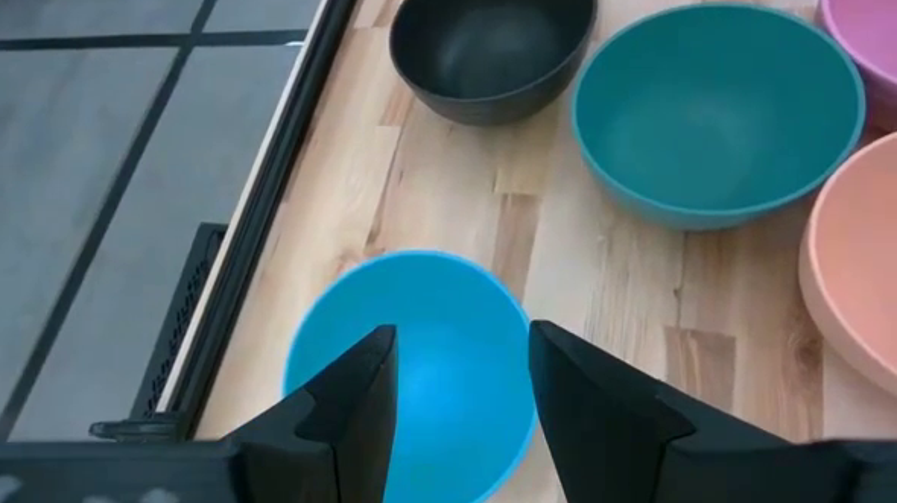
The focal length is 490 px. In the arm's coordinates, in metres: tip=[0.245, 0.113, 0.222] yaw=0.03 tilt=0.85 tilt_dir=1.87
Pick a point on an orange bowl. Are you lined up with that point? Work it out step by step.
Orange bowl: at (847, 256)
Spot straight below the gripper: (538, 448)
Error right in the image ≈ 0.193 m
Error up in the image ≈ 0.100 m
Image right, in the arm's axes = (cos(yaw), sin(yaw)) = (cos(0.03), sin(0.03)) = (1.000, 0.030)
Image up, in the arm's axes = (-sin(yaw), cos(yaw)) = (-0.030, 1.000)
Move = error right * image right + error up * image up = 0.193 * (1.000, 0.030) + 0.100 * (-0.030, 1.000) = (0.190, 0.106) m
New position = tip + move = (0.245, 0.113) + (0.190, 0.106) = (0.435, 0.219) m
Length of the move = sqrt(0.190^2 + 0.106^2) = 0.218 m
Lined up (within 0.02 m)? 0.218 >= 0.02, so no
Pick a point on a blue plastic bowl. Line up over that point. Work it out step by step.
Blue plastic bowl: at (429, 292)
Spot straight below the gripper: (538, 448)
Error right in the image ≈ -0.055 m
Error up in the image ≈ 0.091 m
Image right, in the arm's axes = (cos(yaw), sin(yaw)) = (cos(0.03), sin(0.03)) = (1.000, 0.030)
Image up, in the arm's axes = (-sin(yaw), cos(yaw)) = (-0.030, 1.000)
Move = error right * image right + error up * image up = -0.055 * (1.000, 0.030) + 0.091 * (-0.030, 1.000) = (-0.058, 0.089) m
New position = tip + move = (0.245, 0.113) + (-0.058, 0.089) = (0.187, 0.202) m
Length of the move = sqrt((-0.058)^2 + 0.089^2) = 0.106 m
Lined up to begin with (within 0.02 m)? 0.106 >= 0.02, so no
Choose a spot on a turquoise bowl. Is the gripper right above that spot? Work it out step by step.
Turquoise bowl: at (719, 107)
Spot straight below the gripper: (538, 448)
Error right in the image ≈ 0.151 m
Error up in the image ≈ 0.216 m
Image right, in the arm's axes = (cos(yaw), sin(yaw)) = (cos(0.03), sin(0.03)) = (1.000, 0.030)
Image up, in the arm's axes = (-sin(yaw), cos(yaw)) = (-0.030, 1.000)
Move = error right * image right + error up * image up = 0.151 * (1.000, 0.030) + 0.216 * (-0.030, 1.000) = (0.145, 0.221) m
New position = tip + move = (0.245, 0.113) + (0.145, 0.221) = (0.390, 0.334) m
Length of the move = sqrt(0.145^2 + 0.221^2) = 0.264 m
Lined up (within 0.02 m)? 0.264 >= 0.02, so no
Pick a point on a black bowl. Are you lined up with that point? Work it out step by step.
Black bowl: at (490, 35)
Spot straight below the gripper: (538, 448)
Error right in the image ≈ 0.000 m
Error up in the image ≈ 0.319 m
Image right, in the arm's axes = (cos(yaw), sin(yaw)) = (cos(0.03), sin(0.03)) = (1.000, 0.030)
Image up, in the arm's axes = (-sin(yaw), cos(yaw)) = (-0.030, 1.000)
Move = error right * image right + error up * image up = 0.000 * (1.000, 0.030) + 0.319 * (-0.030, 1.000) = (-0.010, 0.319) m
New position = tip + move = (0.245, 0.113) + (-0.010, 0.319) = (0.235, 0.432) m
Length of the move = sqrt((-0.010)^2 + 0.319^2) = 0.319 m
Lined up (within 0.02 m)? 0.319 >= 0.02, so no
